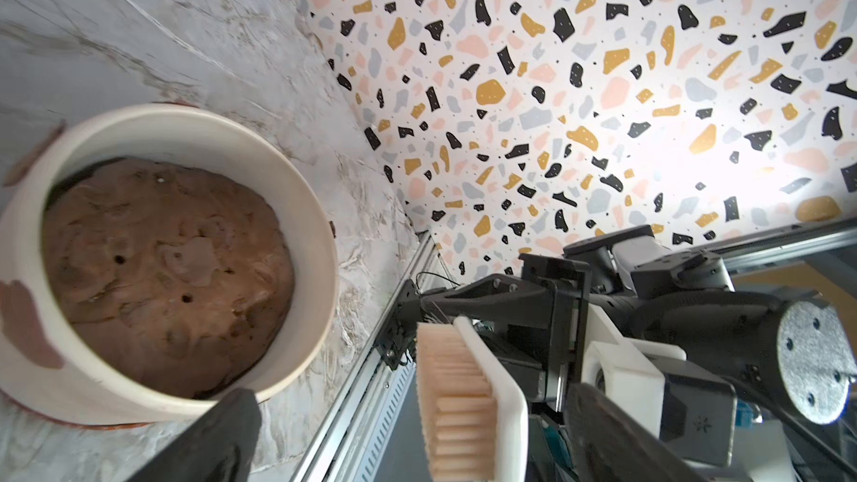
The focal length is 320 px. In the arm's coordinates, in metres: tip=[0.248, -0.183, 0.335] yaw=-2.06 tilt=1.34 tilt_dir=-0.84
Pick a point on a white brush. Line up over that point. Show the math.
White brush: at (457, 399)
Spot straight below the gripper: (57, 462)
Error right in the image: about 0.012 m
Error up in the image: about 0.002 m
Image right, in the arm's axes = (cos(yaw), sin(yaw)) = (cos(-2.06), sin(-2.06)) = (-0.470, -0.883)
Image up, in the arm's axes = (-sin(yaw), cos(yaw)) = (0.883, -0.470)
Move = error right * image right + error up * image up = 0.012 * (-0.470, -0.883) + 0.002 * (0.883, -0.470) = (-0.004, -0.012) m
Target = tip + move = (0.248, -0.183) + (-0.004, -0.012) = (0.244, -0.195) m
Distance to move = sqrt((-0.004)^2 + (-0.012)^2) = 0.013 m
Lined up to begin with (within 0.02 m)? 0.013 < 0.02, so yes
